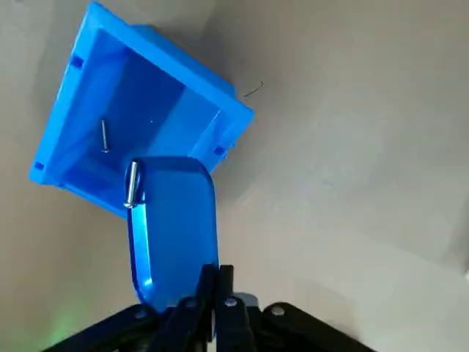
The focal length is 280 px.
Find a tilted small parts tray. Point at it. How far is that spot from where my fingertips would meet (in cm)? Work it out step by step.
Where the fingertips would meet: at (219, 276), depth ≈ 15.6 cm
Tilted small parts tray: at (176, 219), depth ≈ 15.4 cm
Ahead = object depth - fingertip depth = 15.4 - 15.6 = -0.2 cm
Right of the fingertips ≈ -2.3 cm
Down from the fingertips ≈ -3.2 cm
Straight-line distance = sqrt(ahead^2 + right^2 + down^2) = sqrt((-0.2)^2 + (-2.3)^2 + (-3.2)^2) = 3.9 cm
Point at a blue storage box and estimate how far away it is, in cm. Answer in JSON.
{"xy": [157, 95], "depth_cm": 25.4}
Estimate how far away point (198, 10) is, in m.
0.218
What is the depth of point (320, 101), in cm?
25.0
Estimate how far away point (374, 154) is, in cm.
27.4
